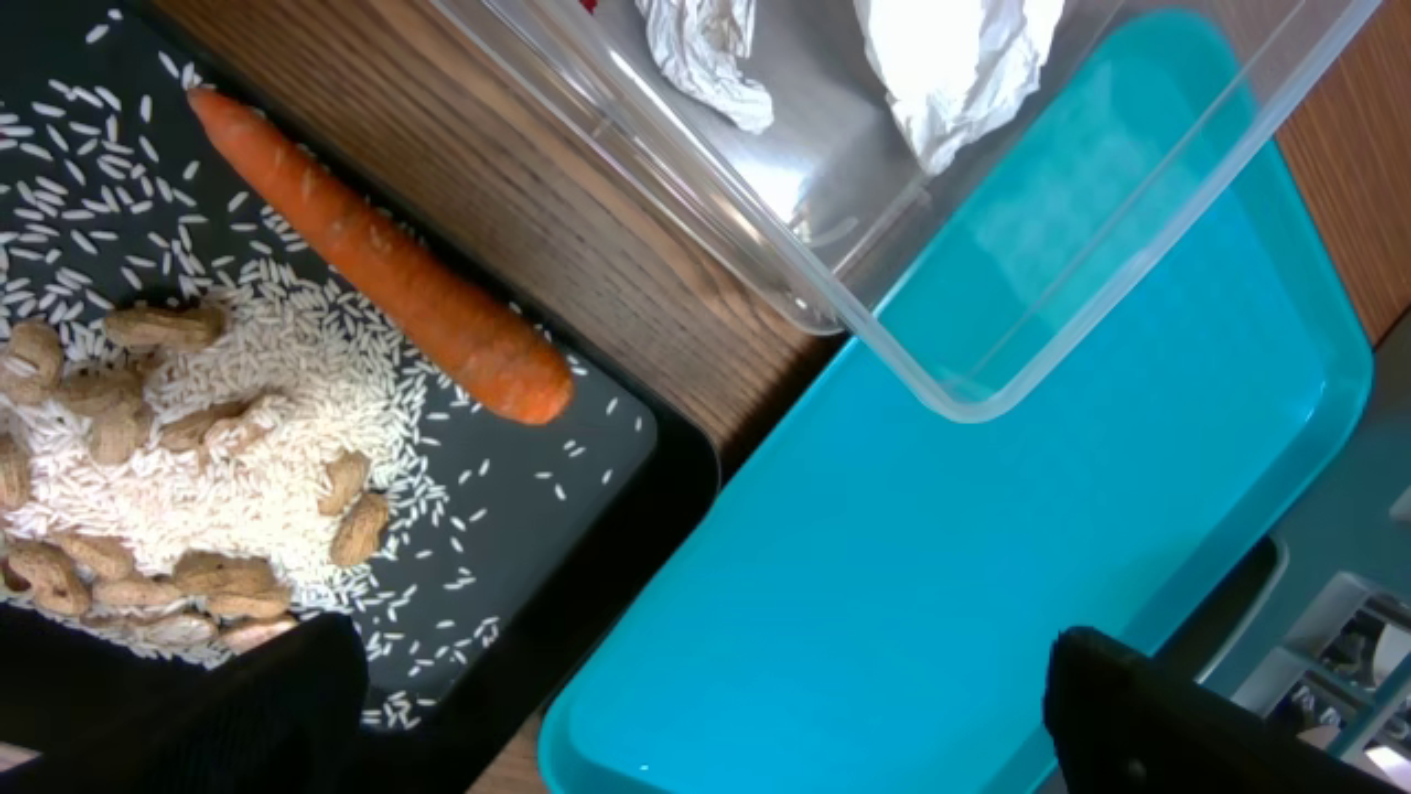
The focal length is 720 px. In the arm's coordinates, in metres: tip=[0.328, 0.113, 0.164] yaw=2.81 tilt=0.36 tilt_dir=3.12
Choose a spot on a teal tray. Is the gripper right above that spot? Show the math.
Teal tray: at (821, 662)
Where the gripper would land: (549, 360)
Offset right in the picture: about 0.121 m
Offset up in the picture: about -0.170 m
Picture right, in the arm's axes = (cos(yaw), sin(yaw)) = (cos(2.81), sin(2.81)) = (-0.946, 0.326)
Picture up, in the arm's axes = (-sin(yaw), cos(yaw)) = (-0.326, -0.946)
Move = offset right * picture right + offset up * picture up = 0.121 * (-0.946, 0.326) + (-0.170) * (-0.326, -0.946) = (-0.059, 0.200) m
Target = tip + move = (0.328, 0.113) + (-0.059, 0.200) = (0.269, 0.313) m
Distance to move = sqrt((-0.059)^2 + 0.200^2) = 0.209 m
Lined up (within 0.02 m)? 0.209 >= 0.02, so no
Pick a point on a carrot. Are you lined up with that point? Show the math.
Carrot: at (468, 331)
Where the gripper would land: (549, 360)
Offset right in the picture: about -0.023 m
Offset up in the picture: about 0.010 m
Picture right, in the arm's axes = (cos(yaw), sin(yaw)) = (cos(2.81), sin(2.81)) = (-0.946, 0.326)
Picture up, in the arm's axes = (-sin(yaw), cos(yaw)) = (-0.326, -0.946)
Move = offset right * picture right + offset up * picture up = -0.023 * (-0.946, 0.326) + 0.010 * (-0.326, -0.946) = (0.018, -0.017) m
Target = tip + move = (0.328, 0.113) + (0.018, -0.017) = (0.346, 0.096) m
Distance to move = sqrt(0.018^2 + (-0.017)^2) = 0.025 m
Lined up (within 0.02 m)? 0.025 >= 0.02, so no
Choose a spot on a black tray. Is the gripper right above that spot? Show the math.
Black tray: at (569, 585)
Where the gripper would land: (549, 360)
Offset right in the picture: about 0.004 m
Offset up in the picture: about -0.098 m
Picture right, in the arm's axes = (cos(yaw), sin(yaw)) = (cos(2.81), sin(2.81)) = (-0.946, 0.326)
Picture up, in the arm's axes = (-sin(yaw), cos(yaw)) = (-0.326, -0.946)
Move = offset right * picture right + offset up * picture up = 0.004 * (-0.946, 0.326) + (-0.098) * (-0.326, -0.946) = (0.028, 0.094) m
Target = tip + move = (0.328, 0.113) + (0.028, 0.094) = (0.356, 0.207) m
Distance to move = sqrt(0.028^2 + 0.094^2) = 0.098 m
Lined up (within 0.02 m)? 0.098 >= 0.02, so no
